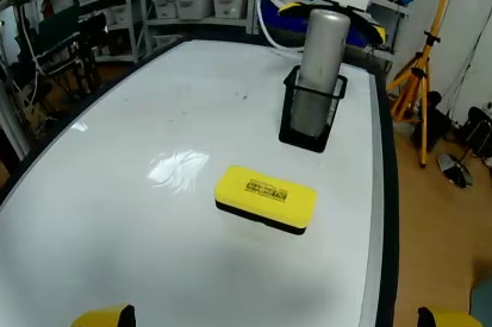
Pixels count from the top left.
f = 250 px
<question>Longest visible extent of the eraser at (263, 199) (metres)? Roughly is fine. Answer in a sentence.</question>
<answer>The actual length of the eraser at (263, 199) is close to 0.11 m.</answer>
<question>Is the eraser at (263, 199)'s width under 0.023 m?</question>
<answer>no</answer>
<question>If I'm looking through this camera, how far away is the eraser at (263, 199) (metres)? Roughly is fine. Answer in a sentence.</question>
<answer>From the lens, the eraser at (263, 199) is about 0.27 m away.</answer>
